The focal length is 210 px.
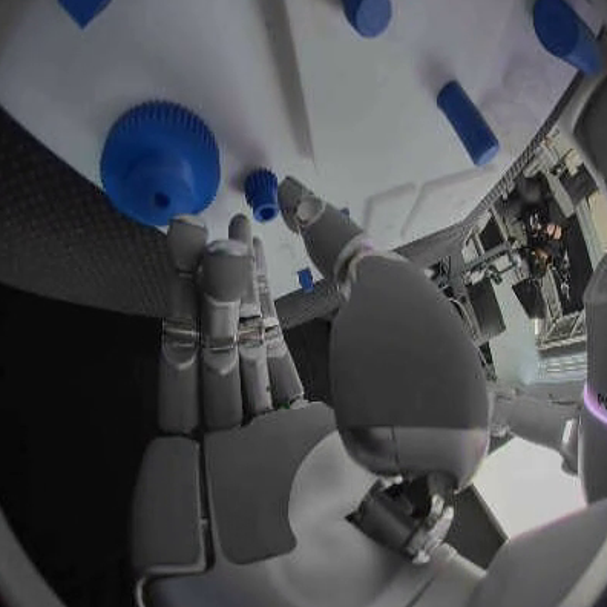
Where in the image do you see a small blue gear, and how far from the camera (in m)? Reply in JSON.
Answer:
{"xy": [261, 193], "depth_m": 0.110}

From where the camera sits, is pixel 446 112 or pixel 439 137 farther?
pixel 439 137

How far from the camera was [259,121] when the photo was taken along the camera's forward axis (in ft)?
0.28

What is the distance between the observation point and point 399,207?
7.49 inches

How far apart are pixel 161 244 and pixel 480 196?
0.40m

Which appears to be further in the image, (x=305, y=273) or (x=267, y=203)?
(x=305, y=273)

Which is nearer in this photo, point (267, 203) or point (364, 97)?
point (364, 97)

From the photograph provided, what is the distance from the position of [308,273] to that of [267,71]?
0.733ft

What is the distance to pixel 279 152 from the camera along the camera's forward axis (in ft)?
0.35

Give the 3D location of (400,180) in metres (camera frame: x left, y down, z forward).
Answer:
(-0.086, -0.087, 0.158)

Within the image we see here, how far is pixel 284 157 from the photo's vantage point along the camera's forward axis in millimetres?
110

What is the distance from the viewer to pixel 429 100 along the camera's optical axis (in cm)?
7.8

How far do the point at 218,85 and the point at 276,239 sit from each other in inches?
5.21

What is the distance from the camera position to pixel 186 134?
0.07 meters

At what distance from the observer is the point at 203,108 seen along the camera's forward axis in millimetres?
68

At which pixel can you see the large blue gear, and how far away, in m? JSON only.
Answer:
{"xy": [160, 166], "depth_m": 0.066}

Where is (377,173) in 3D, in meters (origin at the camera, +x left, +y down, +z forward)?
(-0.059, -0.081, 0.144)

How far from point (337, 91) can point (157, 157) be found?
0.08 meters

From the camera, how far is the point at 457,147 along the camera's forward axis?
0.405 ft
